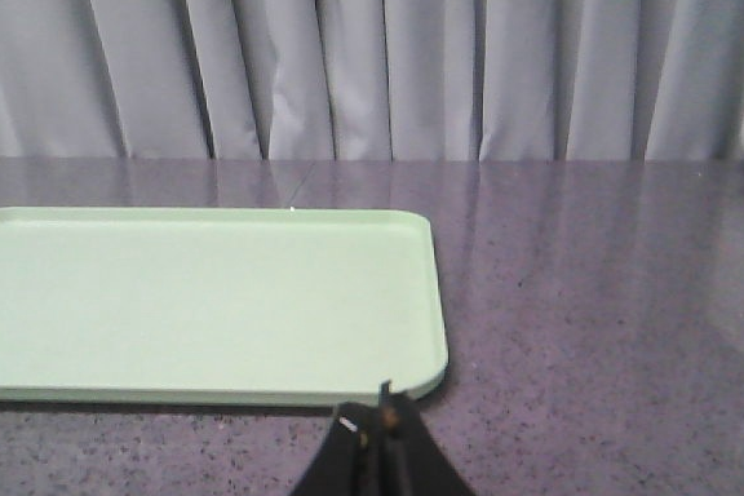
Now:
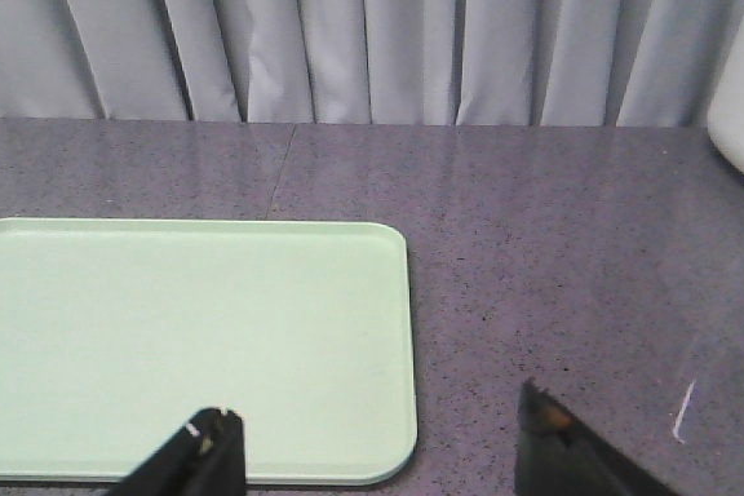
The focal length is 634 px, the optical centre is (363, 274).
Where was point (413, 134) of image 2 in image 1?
[436, 165]
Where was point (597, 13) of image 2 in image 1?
[617, 39]
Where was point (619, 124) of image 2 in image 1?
[648, 156]
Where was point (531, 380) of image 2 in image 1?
[581, 329]
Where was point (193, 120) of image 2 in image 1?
[213, 158]
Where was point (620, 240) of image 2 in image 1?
[665, 230]
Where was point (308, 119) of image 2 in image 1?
[328, 156]
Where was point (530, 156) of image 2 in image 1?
[558, 178]
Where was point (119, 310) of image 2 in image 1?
[114, 274]
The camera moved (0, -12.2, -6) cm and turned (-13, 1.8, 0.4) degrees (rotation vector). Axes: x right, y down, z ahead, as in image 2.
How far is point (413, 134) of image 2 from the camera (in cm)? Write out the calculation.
In image 1: (436, 165)
Lens distortion: small
Without the rotation = (436, 165) rotated by (13, -1.8, -0.4) degrees = (419, 8)
Disparity in y = 8 - 134 = -126 px
Pixels from centre = 8 - 274 = -266 px
Depth = (focal length × move down - pixels from centre × move ahead) / disparity = (634 × (-12.2) - (-266) × (-6)) / (-126) = (-7734.8 - 1596) / (-126) = -9330.8 / (-126) = 74.1 cm
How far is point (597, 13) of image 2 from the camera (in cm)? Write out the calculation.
In image 1: (617, 39)
Lens distortion: small
Without the rotation = (617, 39) rotated by (13, -1.8, -0.4) degrees = (621, -141)
Disparity in y = -141 - 13 = -154 px
Pixels from centre = -141 - 274 = -415 px
Depth = (focal length × move down - pixels from centre × move ahead) / disparity = (634 × (-12.2) - (-415) × (-6)) / (-154) = (-7734.8 - 2490) / (-154) = -10224.8 / (-154) = 66.4 cm
